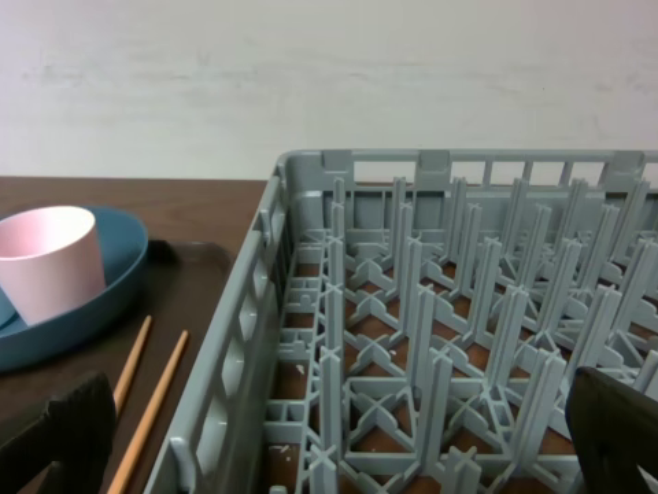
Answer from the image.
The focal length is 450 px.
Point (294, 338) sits 33.5 cm from the camera.
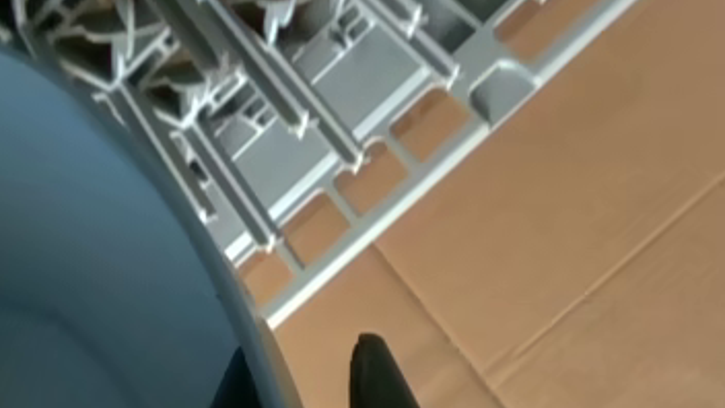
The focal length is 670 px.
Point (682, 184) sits 43.2 cm from the camera.
